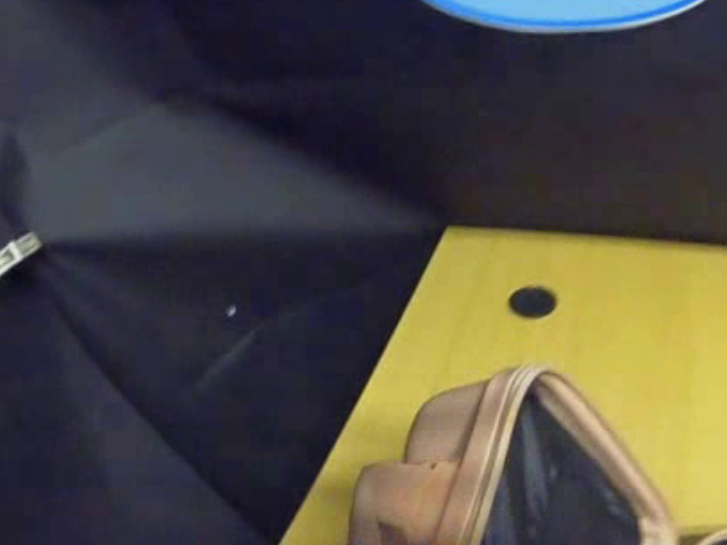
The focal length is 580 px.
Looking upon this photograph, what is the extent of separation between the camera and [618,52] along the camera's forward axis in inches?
17.17

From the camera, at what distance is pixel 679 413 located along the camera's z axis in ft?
1.476

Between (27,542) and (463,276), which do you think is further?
(463,276)

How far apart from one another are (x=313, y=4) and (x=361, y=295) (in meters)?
0.423

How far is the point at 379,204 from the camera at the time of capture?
70.6 cm

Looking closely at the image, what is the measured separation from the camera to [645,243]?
25.17 inches

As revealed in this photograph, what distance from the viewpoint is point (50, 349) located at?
0.526 meters

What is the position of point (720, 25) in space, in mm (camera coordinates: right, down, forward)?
(303, -246, 377)

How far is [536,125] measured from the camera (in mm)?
537

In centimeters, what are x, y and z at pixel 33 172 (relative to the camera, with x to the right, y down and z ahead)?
(-35.1, -12.7, 53.0)

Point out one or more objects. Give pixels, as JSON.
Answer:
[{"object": "lid", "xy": [534, 499]}]

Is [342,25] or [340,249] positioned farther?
[340,249]

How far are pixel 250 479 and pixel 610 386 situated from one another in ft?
1.415

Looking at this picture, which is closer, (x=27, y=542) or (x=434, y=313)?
(x=27, y=542)

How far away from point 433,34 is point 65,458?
582mm

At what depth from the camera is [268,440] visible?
0.672 m

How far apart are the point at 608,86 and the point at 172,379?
0.577 meters

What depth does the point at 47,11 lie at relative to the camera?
461 millimetres
